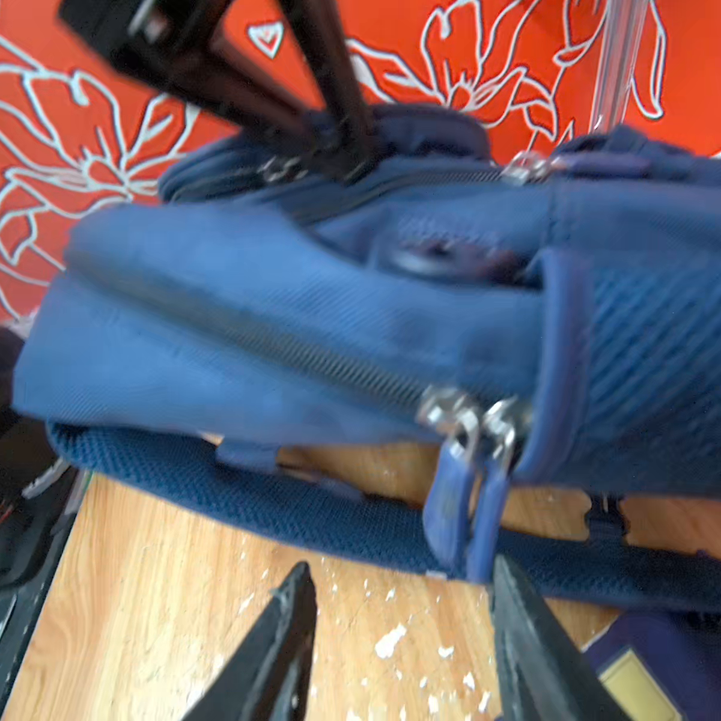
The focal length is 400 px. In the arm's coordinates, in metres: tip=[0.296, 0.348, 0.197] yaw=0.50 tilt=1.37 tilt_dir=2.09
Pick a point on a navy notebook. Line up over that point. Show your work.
Navy notebook: pixel (715, 667)
Going straight down, the gripper lands: below the picture
Offset right in the picture ≈ 0.143 m
Offset up in the picture ≈ 0.020 m
Picture right, in the arm's axes = (cos(yaw), sin(yaw)) = (cos(0.50), sin(0.50)) = (0.878, 0.479)
Picture up, in the arm's axes = (-sin(yaw), cos(yaw)) = (-0.479, 0.878)
Move = offset right × picture right + offset up × picture up = 0.143 × (0.878, 0.479) + 0.020 × (-0.479, 0.878) = (0.116, 0.086) m
New position = tip + move = (0.296, 0.348) + (0.116, 0.086) = (0.412, 0.434) m
Length of the move = √(0.116² + 0.086²) = 0.144 m
Lined up to begin with (within 0.02 m)? 0.144 ≥ 0.02, so no
